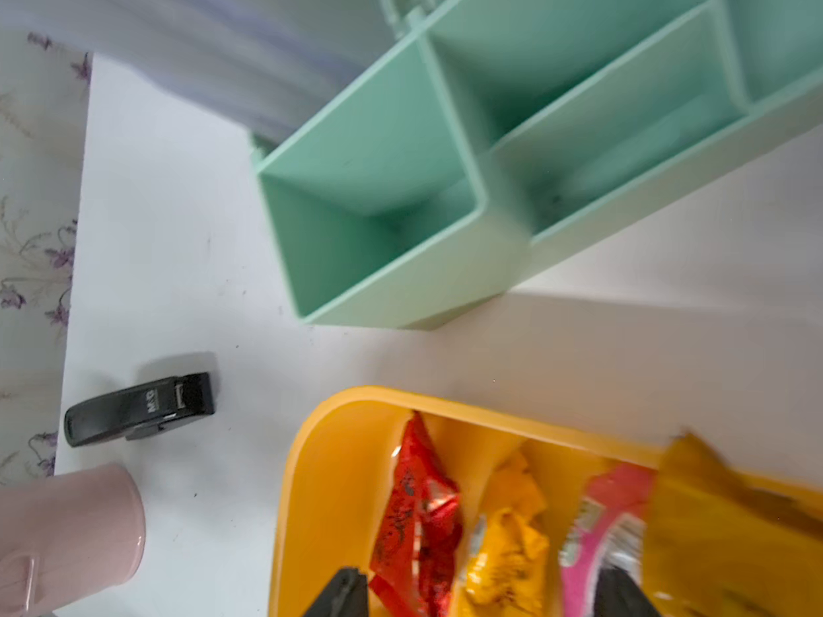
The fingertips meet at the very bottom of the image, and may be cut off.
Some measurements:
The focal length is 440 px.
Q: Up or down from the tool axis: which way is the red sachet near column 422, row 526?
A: down
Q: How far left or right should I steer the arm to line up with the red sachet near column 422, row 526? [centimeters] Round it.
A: left 2 centimeters
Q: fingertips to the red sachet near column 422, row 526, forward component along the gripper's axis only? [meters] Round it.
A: 0.08 meters
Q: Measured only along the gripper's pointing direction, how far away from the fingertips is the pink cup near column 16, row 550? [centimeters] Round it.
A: 13 centimeters
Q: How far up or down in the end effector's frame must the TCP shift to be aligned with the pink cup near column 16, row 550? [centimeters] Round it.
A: down 15 centimeters
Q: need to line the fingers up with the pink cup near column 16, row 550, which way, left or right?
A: left
